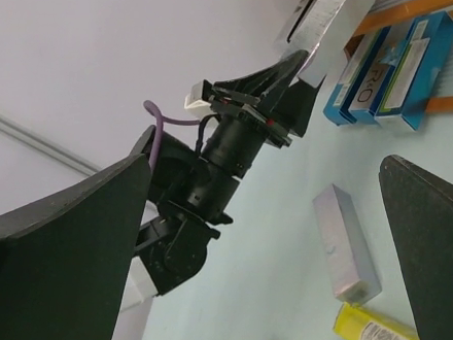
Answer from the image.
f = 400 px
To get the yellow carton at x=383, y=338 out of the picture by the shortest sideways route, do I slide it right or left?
Right
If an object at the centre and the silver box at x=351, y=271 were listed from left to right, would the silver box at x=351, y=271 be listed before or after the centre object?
After
